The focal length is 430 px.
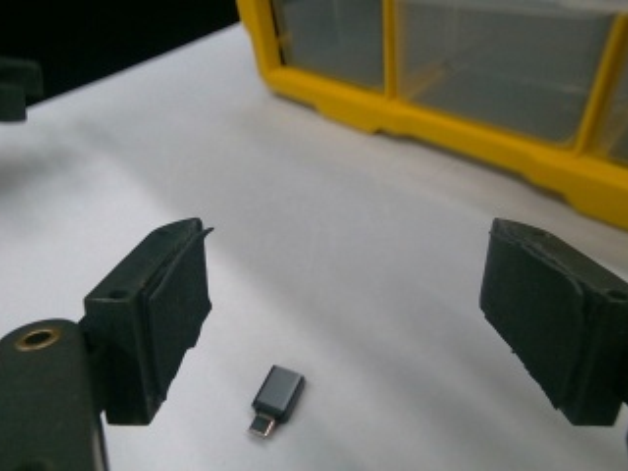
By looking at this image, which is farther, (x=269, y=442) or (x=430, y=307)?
(x=430, y=307)

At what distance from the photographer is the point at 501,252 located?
9.6cm

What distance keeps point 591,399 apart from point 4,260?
297mm

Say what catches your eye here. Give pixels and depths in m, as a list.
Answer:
- small dark grey adapter plug (275, 399): 0.161 m

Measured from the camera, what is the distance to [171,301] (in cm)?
8.0

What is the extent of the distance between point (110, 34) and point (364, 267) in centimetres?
68.0

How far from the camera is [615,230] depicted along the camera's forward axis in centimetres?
20.9

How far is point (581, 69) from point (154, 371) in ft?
0.704

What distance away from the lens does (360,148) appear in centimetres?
29.6

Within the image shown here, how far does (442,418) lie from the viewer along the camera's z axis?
6.13 inches

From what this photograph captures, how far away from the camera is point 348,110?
308 millimetres

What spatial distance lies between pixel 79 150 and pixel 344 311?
0.911 feet

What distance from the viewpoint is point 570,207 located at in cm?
22.5

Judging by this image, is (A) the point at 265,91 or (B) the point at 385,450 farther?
(A) the point at 265,91

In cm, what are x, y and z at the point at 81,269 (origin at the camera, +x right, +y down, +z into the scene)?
(-13.2, 1.9, 24.0)

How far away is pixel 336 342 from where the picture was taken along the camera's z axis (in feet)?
0.608

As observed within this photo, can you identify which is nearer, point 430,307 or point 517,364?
point 517,364

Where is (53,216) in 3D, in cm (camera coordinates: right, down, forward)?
(-17.4, -1.2, 28.3)
